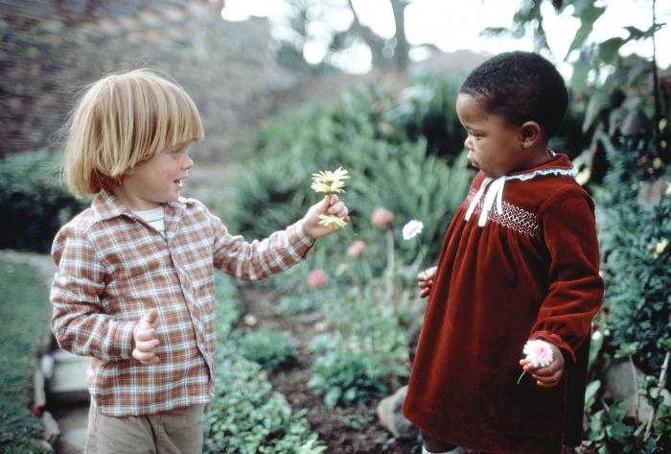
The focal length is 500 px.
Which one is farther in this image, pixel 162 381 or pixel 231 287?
pixel 231 287

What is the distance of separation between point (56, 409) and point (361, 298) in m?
2.12

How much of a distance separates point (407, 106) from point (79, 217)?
5.53 metres

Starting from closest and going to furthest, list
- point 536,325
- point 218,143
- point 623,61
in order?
1. point 536,325
2. point 623,61
3. point 218,143

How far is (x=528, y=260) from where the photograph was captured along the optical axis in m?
1.56

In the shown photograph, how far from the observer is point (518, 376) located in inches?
63.0

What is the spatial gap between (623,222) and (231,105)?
10.8m

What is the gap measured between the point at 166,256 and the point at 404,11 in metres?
16.0

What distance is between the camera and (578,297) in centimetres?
142

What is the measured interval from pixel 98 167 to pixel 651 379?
2.32 m

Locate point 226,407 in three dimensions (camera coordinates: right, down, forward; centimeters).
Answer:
(-57, 94, 262)

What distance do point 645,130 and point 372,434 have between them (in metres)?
2.27

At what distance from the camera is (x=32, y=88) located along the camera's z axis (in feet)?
26.0

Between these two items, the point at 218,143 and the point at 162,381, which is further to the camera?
the point at 218,143

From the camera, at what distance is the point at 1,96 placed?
751cm

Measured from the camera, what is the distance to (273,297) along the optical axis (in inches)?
197

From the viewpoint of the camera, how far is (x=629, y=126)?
2789 millimetres

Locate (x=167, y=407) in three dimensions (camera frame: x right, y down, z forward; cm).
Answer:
(-55, 59, 162)

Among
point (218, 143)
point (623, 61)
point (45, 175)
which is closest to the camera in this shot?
point (623, 61)

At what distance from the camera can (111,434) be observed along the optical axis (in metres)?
1.61

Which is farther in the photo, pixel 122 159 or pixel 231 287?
pixel 231 287

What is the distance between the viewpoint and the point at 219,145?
1168 centimetres

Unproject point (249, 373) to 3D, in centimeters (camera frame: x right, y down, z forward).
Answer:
(-51, 88, 299)
